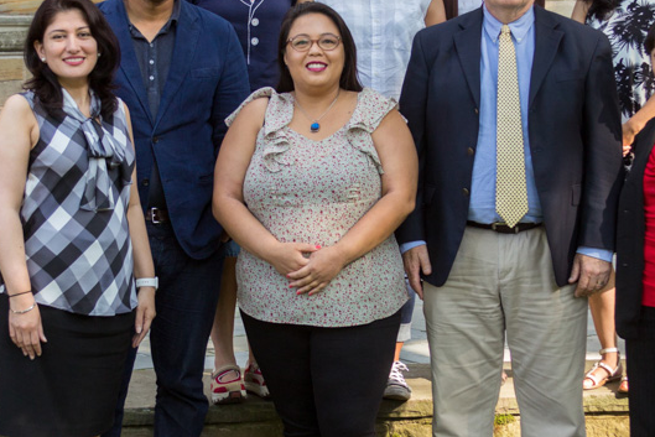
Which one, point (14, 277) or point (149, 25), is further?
point (149, 25)

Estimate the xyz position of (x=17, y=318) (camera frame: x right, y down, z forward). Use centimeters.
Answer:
(-78, 25, 304)

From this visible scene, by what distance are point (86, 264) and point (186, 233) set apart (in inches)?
18.0

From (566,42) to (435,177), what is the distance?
20.7 inches

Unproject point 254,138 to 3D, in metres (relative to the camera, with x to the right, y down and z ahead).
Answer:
(-0.20, -0.22, 3.33)

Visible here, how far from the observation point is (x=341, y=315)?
3.23m

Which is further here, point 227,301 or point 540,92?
point 227,301

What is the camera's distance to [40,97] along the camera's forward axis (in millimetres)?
3113

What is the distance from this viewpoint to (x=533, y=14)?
340 cm

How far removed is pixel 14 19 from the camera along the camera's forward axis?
22.4ft

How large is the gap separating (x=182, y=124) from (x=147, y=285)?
0.51 metres

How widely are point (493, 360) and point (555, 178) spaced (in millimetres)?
559

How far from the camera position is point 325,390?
10.7 ft

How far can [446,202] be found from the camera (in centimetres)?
335

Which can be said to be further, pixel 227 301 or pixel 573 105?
pixel 227 301

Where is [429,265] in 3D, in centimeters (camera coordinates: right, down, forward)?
(29, 13, 339)

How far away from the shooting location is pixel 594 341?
5.45m

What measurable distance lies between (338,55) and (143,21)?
2.16 feet

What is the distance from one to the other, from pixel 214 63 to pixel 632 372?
4.90 feet

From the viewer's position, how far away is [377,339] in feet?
10.8

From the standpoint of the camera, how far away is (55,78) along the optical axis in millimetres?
3190
